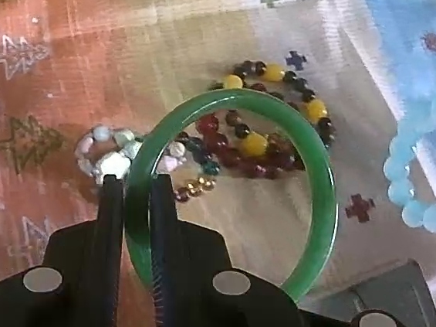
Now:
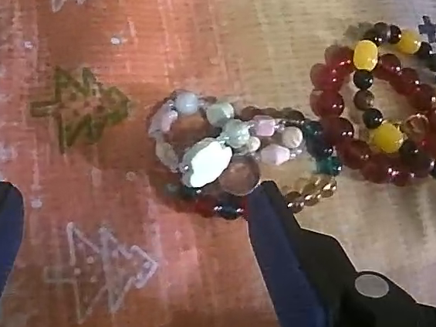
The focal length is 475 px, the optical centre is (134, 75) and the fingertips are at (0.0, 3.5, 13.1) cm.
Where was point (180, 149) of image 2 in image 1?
[95, 162]
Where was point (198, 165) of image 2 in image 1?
[106, 171]
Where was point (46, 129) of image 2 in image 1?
[6, 158]
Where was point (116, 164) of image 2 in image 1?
[54, 178]
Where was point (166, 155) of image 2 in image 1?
[86, 167]
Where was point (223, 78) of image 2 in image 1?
[128, 115]
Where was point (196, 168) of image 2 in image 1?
[105, 173]
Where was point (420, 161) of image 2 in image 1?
[283, 158]
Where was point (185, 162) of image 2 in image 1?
[96, 169]
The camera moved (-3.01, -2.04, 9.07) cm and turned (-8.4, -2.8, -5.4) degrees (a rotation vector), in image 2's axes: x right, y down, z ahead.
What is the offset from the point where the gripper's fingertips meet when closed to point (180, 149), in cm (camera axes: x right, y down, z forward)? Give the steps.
In image 1: (95, 162)
Lens distortion: small
With the camera's turn undone = (95, 162) rotated by (8.4, 2.8, 5.4) degrees = (114, 88)
Parallax in x = 114 - 180 = -66 px
Pixels from centre = 114 - 134 = -20 px
Depth = (focal length * move right - pixels from centre * move ahead) / parallax = (475 * (-3.01) - (-20) * 9.07) / (-66) = (-1429.75 - (-181.4)) / (-66) = -1248.35 / (-66) = 18.9 cm
Right of the camera = (x - centre x) * depth / focal length = (180 - 134) * 18.9 / 475 = 1.8 cm
Down from the camera = (y - centre y) * depth / focal length = (149 - 75) * 18.9 / 475 = 2.9 cm
Offset = (right, down, depth) - fingertips = (1.8, 2.9, 18.9) - (0.0, 3.5, 13.1) = (1.8, -0.6, 5.8) cm
Is that point where the fingertips would close? no
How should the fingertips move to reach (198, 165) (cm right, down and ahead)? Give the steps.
In image 1: (106, 171)
Lens distortion: small
With the camera's turn undone = (106, 171) rotated by (8.4, 2.8, 5.4) degrees = (124, 98)
Parallax in x = 124 - 198 = -74 px
Pixels from centre = 124 - 134 = -10 px
Depth = (focal length * move right - pixels from centre * move ahead) / parallax = (475 * (-3.01) - (-10) * 9.07) / (-74) = (-1429.75 - (-90.7)) / (-74) = -1339.05 / (-74) = 18.1 cm
Right of the camera = (x - centre x) * depth / focal length = (198 - 134) * 18.1 / 475 = 2.4 cm
Down from the camera = (y - centre y) * depth / focal length = (165 - 75) * 18.1 / 475 = 3.4 cm
Offset = (right, down, depth) - fingertips = (2.4, 3.4, 18.1) - (0.0, 3.5, 13.1) = (2.4, -0.1, 5.0) cm
Is that point where the fingertips would close? no
